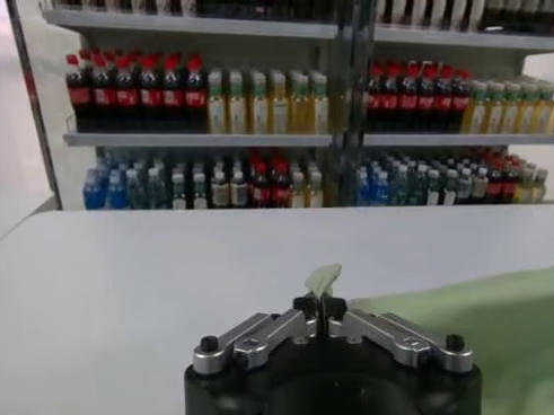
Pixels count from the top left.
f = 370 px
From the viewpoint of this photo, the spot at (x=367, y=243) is 0.46 meters away.
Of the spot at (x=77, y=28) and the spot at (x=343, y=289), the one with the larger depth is the spot at (x=77, y=28).
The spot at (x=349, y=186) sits 1.34 meters from the camera.
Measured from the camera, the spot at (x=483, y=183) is 1.48 meters away.
